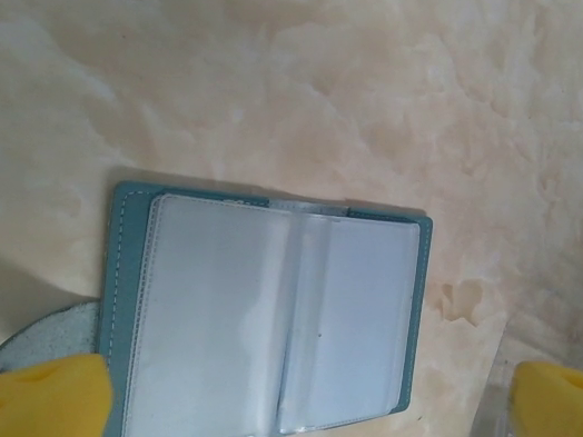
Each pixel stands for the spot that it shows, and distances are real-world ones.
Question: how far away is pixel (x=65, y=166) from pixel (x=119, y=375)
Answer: 7.2 cm

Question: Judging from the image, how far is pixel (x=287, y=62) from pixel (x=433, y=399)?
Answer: 20.3 cm

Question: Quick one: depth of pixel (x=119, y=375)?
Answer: 15.0 cm

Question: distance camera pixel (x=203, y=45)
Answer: 16.0 cm

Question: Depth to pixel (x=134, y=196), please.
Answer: 15.1 cm

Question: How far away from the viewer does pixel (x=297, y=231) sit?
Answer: 18.9 cm

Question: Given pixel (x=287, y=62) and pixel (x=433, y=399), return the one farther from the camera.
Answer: Pixel (x=433, y=399)

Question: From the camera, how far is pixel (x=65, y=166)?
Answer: 14.0 cm

